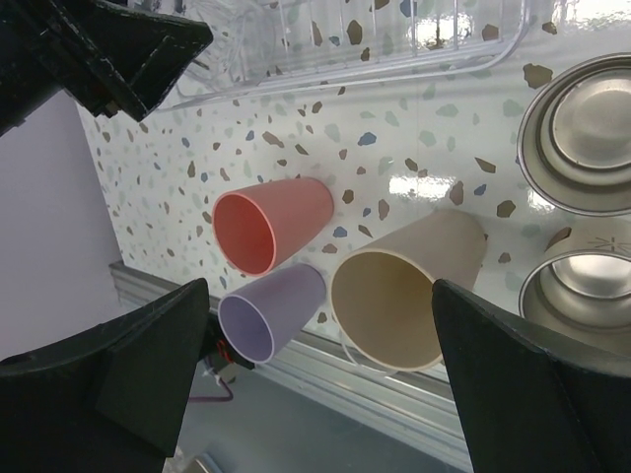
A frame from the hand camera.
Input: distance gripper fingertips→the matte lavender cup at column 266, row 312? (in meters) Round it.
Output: 0.23 meters
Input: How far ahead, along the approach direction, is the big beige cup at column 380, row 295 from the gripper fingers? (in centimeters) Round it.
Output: 7 centimeters
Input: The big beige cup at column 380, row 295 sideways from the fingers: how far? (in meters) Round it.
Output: right by 0.04 meters
